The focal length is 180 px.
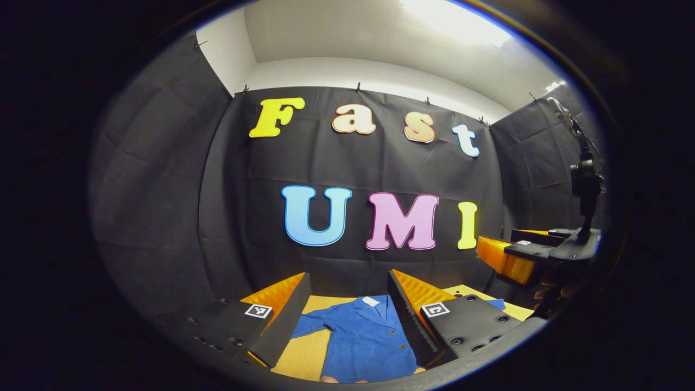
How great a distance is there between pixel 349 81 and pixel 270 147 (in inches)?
28.42

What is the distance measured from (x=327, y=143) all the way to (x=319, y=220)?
409mm

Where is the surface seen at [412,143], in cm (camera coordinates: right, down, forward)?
(33.8, -32.7, 80.1)

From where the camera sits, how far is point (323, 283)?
0.726m

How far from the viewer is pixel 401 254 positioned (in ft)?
2.461

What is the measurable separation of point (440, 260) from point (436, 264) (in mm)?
24

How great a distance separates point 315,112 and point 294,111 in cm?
12.0

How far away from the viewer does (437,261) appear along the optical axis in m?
0.720

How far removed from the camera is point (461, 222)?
0.735 m

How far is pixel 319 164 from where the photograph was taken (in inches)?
30.18

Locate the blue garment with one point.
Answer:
(361, 339)

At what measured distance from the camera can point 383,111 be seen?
819 millimetres

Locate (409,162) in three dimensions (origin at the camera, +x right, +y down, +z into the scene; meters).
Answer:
(0.303, -0.203, 0.775)

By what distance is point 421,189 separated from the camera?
76.3 centimetres

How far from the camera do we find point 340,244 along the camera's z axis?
750mm
